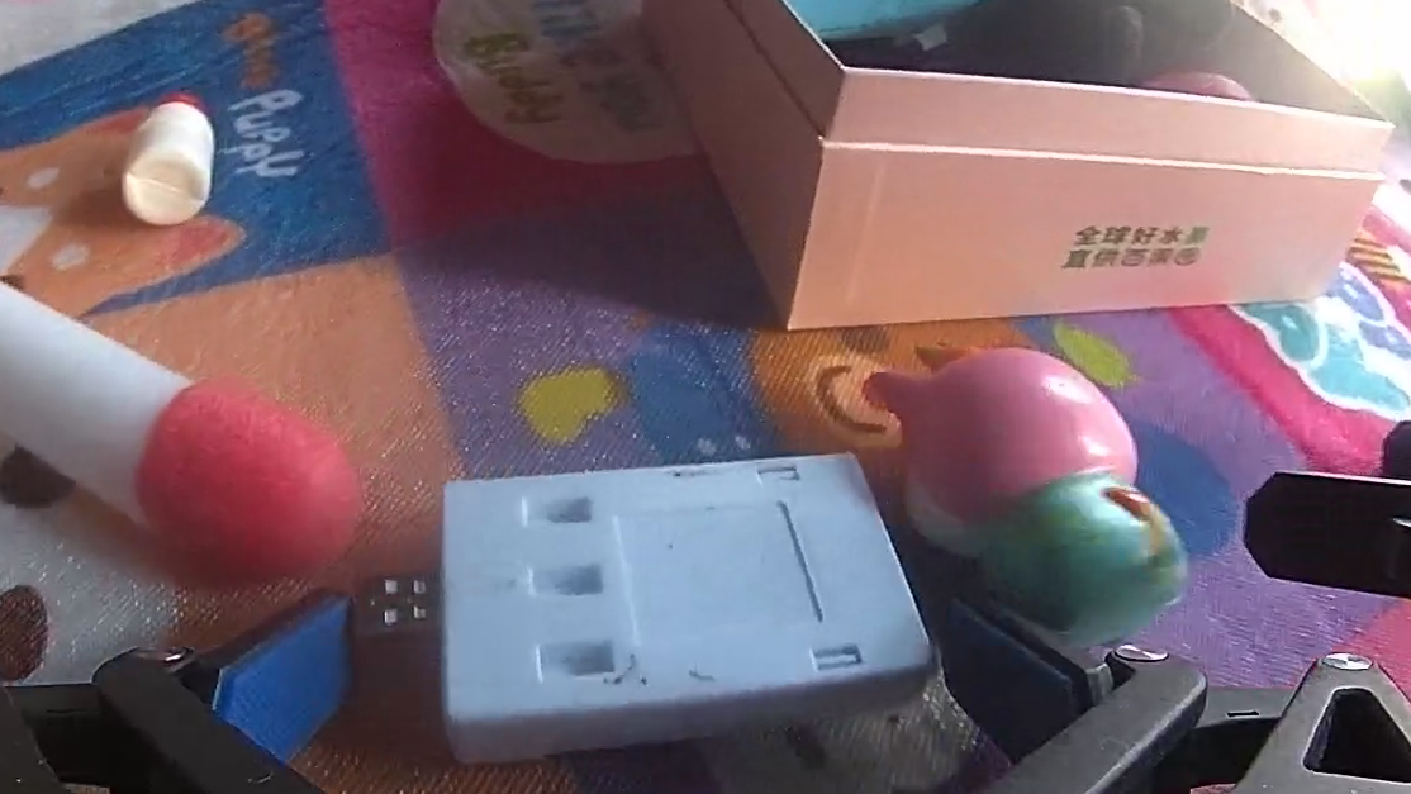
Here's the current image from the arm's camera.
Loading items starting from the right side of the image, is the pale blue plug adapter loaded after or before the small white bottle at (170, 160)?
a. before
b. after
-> a
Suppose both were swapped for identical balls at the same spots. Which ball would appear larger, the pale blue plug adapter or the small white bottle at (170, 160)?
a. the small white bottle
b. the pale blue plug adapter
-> b
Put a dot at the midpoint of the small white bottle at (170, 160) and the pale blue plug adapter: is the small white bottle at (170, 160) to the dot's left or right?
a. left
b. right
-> a
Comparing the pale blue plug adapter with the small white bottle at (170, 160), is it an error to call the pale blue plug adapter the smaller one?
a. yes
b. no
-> a
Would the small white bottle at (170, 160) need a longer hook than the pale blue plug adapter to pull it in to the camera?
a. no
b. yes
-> b
